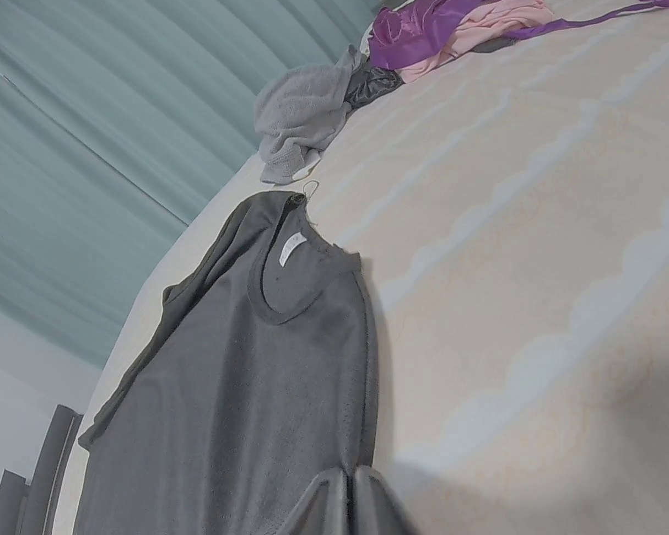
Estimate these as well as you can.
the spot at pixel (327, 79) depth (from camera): 43.7 centimetres
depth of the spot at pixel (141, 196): 147.4 centimetres
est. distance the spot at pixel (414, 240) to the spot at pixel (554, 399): 10.9 centimetres
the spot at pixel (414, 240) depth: 15.8 centimetres
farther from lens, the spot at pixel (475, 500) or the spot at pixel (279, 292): the spot at pixel (279, 292)
